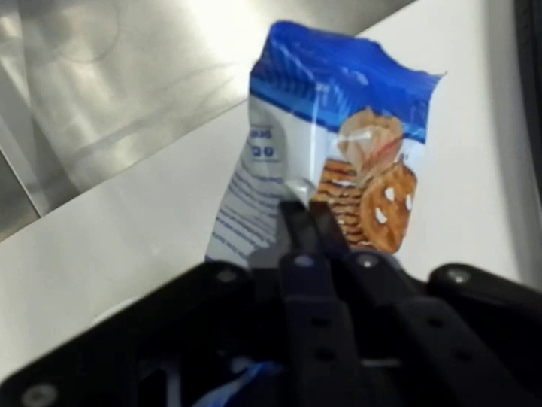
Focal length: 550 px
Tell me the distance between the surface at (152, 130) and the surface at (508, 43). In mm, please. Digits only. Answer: 312
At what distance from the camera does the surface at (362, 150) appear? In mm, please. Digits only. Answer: 172
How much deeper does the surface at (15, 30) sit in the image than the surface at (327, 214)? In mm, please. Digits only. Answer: 349
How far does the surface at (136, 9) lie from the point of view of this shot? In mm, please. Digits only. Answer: 505
